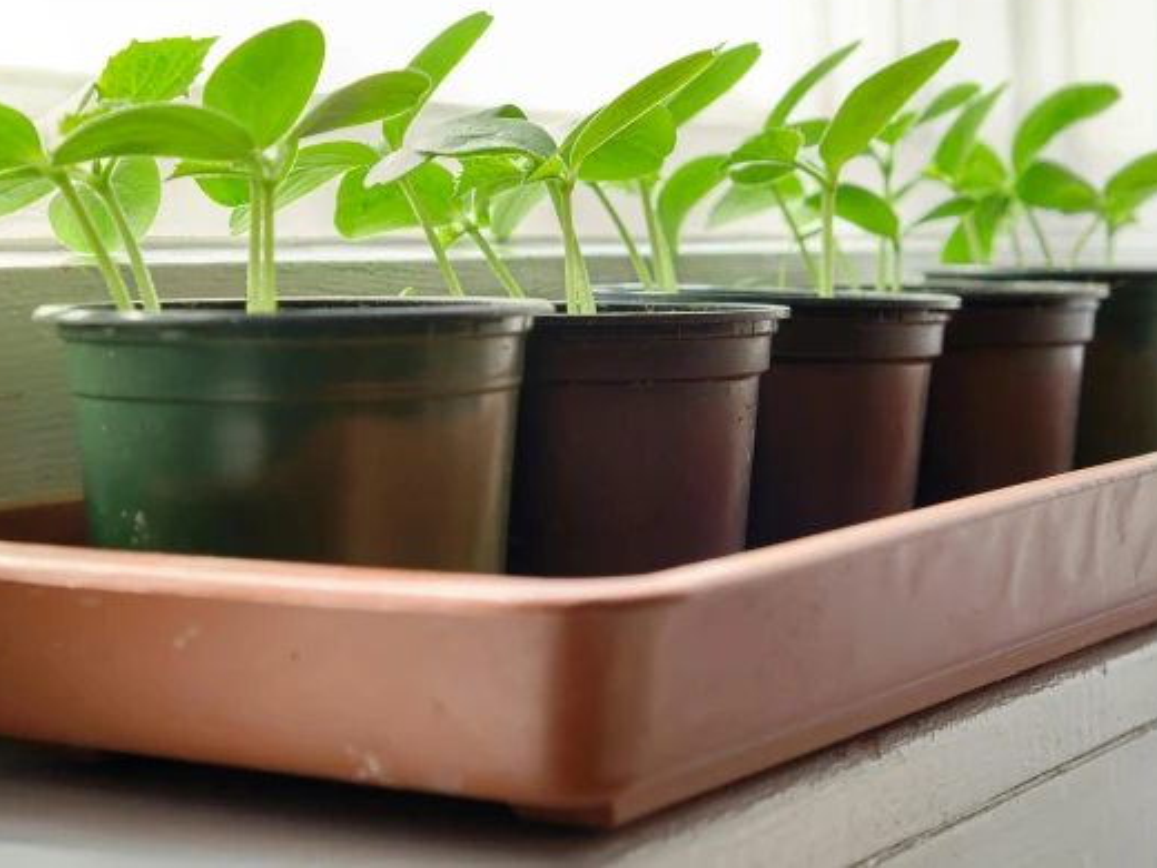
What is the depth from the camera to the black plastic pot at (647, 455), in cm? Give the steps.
Edge pixels: (516, 434), (756, 434)
Physical span across the view: about 7.1 cm
Span in pixels = 756 - 516 = 240 px
Focal length: about 1890 px
Distance = focal length * physical span / span in pixels = 1890 * 7.1 / 240 = 55.9 cm
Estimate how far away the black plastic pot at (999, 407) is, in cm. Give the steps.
Edge pixels: (988, 281), (988, 491)
Physical span across the view: about 8.6 cm
Span in pixels = 491 - 281 = 210 px
Distance = focal length * physical span / span in pixels = 1890 * 8.6 / 210 = 77.4 cm
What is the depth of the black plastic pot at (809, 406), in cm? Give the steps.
Edge pixels: (650, 299), (958, 299)
Physical span across the view: about 10.8 cm
Span in pixels = 958 - 650 = 308 px
Distance = focal length * physical span / span in pixels = 1890 * 10.8 / 308 = 66.3 cm
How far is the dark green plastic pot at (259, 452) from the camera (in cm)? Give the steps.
Edge pixels: (34, 315), (539, 312)
Physical span across the view: about 12.9 cm
Span in pixels = sqrt((539 - 34)^2 + (315 - 312)^2) = 505 px
Distance = focal length * physical span / span in pixels = 1890 * 12.9 / 505 = 48.3 cm
